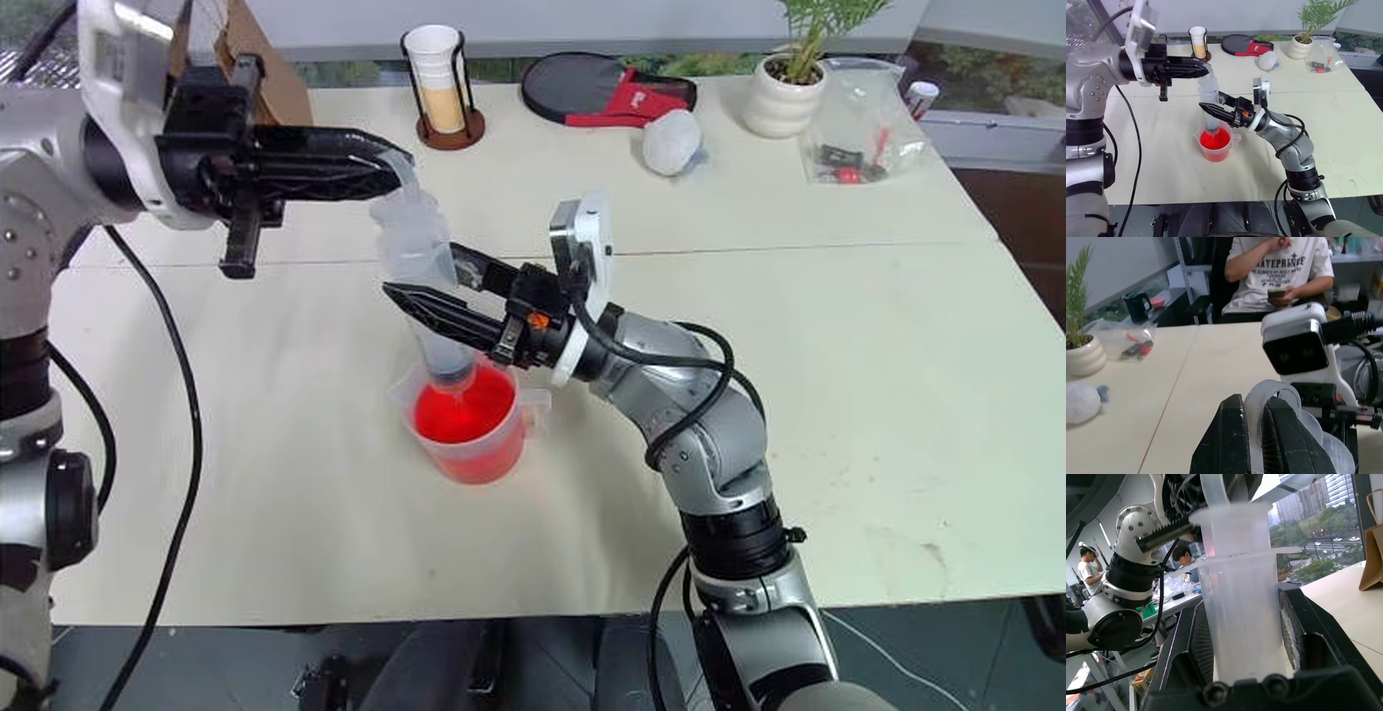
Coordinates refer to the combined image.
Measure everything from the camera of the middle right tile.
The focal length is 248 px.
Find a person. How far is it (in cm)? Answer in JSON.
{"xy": [1277, 268], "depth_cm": 117.6}
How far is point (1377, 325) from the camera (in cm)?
16.5
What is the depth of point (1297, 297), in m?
1.134
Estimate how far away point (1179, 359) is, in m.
0.622
